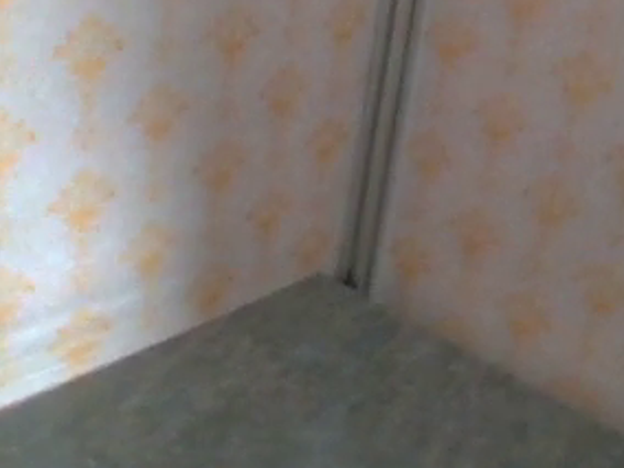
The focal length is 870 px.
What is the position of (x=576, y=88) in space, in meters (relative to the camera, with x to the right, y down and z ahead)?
(0.241, -0.132, 0.769)

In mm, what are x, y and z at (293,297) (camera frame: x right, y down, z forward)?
(-19, 64, 911)

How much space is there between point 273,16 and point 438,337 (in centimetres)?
35.8

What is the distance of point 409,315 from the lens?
971 millimetres

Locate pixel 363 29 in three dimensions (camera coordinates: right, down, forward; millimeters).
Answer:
(52, -206, 854)

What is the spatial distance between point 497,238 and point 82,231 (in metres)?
0.407

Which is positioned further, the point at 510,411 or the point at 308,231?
the point at 308,231

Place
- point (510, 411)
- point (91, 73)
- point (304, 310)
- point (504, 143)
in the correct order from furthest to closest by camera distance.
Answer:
point (304, 310) > point (504, 143) > point (510, 411) > point (91, 73)

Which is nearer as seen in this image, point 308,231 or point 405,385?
point 405,385

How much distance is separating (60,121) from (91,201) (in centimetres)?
7.7

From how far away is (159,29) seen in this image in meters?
0.674

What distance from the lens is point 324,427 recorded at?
0.736m

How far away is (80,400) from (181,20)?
0.319m

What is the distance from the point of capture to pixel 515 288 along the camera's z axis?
2.862ft

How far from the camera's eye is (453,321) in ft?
3.073

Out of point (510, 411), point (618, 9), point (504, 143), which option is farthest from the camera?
point (504, 143)

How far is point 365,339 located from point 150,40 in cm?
36.3

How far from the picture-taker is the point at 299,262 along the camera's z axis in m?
0.934

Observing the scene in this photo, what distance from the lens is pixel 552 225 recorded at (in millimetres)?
824

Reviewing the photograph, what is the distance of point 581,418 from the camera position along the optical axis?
788 mm

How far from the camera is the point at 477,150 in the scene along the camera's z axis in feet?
2.811

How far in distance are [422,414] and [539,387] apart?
174 millimetres
